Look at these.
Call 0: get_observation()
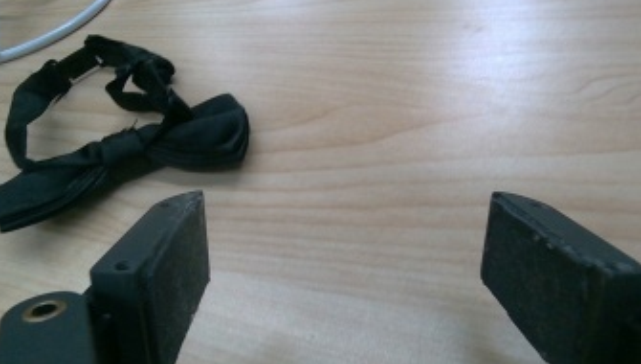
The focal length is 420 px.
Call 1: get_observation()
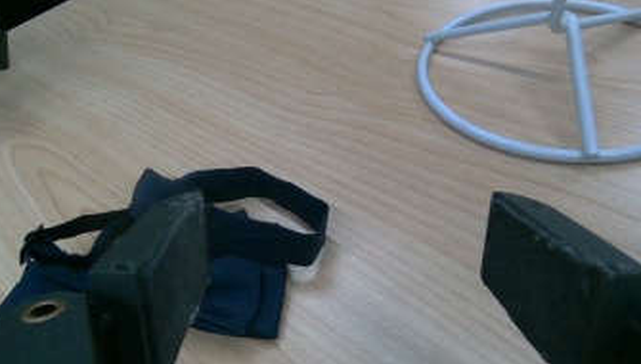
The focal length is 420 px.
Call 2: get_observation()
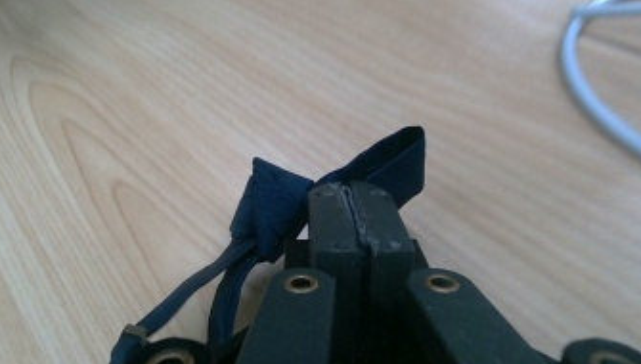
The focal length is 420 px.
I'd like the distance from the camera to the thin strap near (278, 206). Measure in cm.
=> 11 cm.
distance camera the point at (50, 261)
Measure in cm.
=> 13 cm.
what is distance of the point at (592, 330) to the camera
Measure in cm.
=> 11 cm.
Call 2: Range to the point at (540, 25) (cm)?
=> 19 cm.
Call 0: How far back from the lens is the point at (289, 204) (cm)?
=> 15 cm.
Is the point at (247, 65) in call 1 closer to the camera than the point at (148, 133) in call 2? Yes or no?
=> No.
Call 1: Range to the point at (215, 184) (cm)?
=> 18 cm.
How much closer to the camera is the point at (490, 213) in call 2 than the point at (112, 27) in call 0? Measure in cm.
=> 12 cm.
